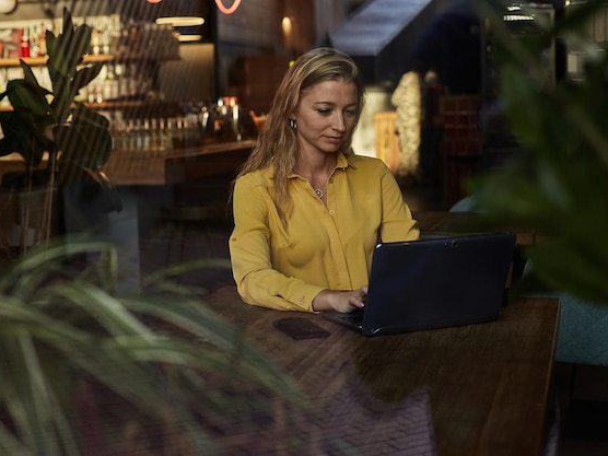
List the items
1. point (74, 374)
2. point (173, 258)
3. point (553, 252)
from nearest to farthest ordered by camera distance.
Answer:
point (553, 252), point (74, 374), point (173, 258)

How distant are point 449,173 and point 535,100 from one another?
6396 mm

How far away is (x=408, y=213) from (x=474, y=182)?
7.63 ft

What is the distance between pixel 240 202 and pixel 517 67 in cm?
207

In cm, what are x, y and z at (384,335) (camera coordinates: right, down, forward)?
(17, 22, 208)

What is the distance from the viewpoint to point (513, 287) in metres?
0.70

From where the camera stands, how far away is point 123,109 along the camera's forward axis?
22.9 feet

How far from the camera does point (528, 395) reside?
162 centimetres

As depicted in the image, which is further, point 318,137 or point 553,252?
point 318,137

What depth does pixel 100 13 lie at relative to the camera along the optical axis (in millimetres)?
6887

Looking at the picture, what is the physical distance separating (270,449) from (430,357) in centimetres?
76

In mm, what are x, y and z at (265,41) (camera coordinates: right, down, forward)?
(-285, -1371, 7413)

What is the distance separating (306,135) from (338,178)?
0.49 ft

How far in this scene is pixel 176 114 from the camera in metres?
7.20

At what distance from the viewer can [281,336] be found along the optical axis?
1946 mm

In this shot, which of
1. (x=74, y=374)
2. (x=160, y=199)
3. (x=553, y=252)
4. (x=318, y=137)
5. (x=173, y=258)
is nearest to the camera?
(x=553, y=252)

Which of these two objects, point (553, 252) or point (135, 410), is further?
point (135, 410)

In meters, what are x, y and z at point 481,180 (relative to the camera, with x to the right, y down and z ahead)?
(0.10, -0.03, 0.56)

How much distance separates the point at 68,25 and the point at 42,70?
55.6 inches

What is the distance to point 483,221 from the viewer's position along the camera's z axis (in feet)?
1.95

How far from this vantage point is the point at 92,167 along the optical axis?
5.38 metres

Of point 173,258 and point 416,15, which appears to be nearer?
point 173,258

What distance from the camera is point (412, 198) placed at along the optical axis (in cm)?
692
